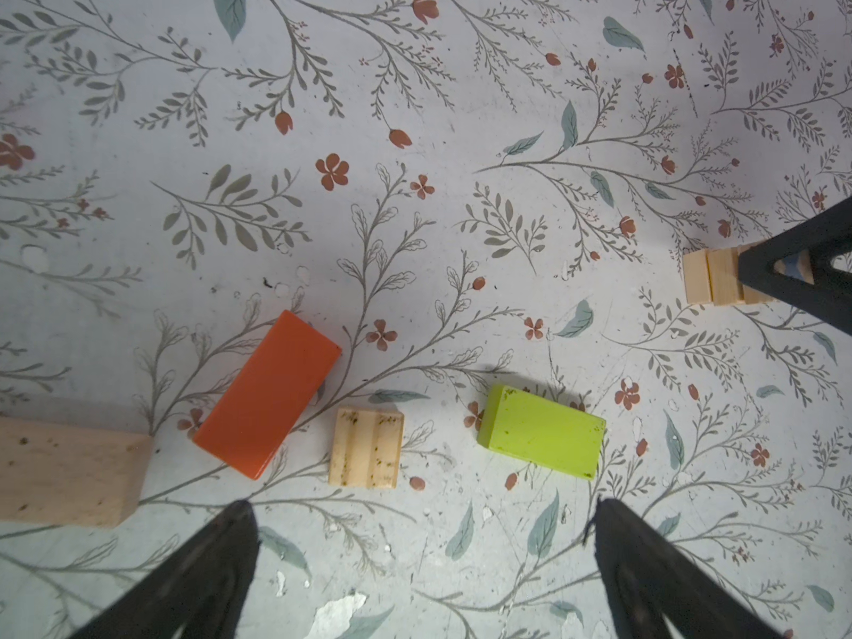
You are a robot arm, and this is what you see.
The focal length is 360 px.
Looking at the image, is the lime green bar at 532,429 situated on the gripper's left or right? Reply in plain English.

Relative to my fingers, the lime green bar at 532,429 is on my right.

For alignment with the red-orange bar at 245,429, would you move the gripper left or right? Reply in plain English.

To line up with the red-orange bar at 245,429, the gripper must shift left.

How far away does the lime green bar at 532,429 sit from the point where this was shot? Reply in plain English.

From where the picture was taken, the lime green bar at 532,429 is about 17.6 centimeters away.

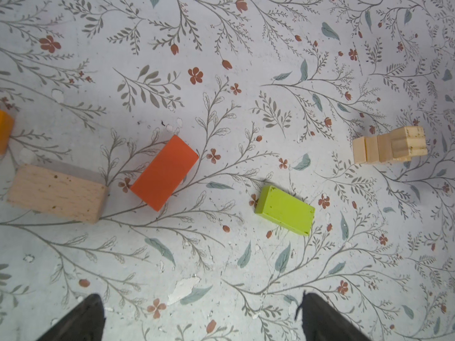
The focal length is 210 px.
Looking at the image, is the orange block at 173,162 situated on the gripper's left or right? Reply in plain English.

Relative to my fingers, the orange block at 173,162 is on my left.

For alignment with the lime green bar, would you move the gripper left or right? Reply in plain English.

To line up with the lime green bar, the gripper must shift right.

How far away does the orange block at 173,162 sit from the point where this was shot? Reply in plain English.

From where the picture was taken, the orange block at 173,162 is about 18.6 centimeters away.

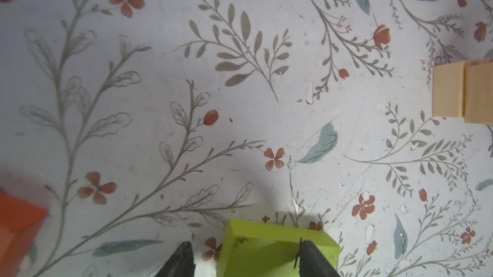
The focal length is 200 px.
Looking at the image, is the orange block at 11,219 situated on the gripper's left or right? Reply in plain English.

Relative to my fingers, the orange block at 11,219 is on my left.

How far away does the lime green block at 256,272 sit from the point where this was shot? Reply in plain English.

From where the picture was taken, the lime green block at 256,272 is about 9.6 centimeters away.

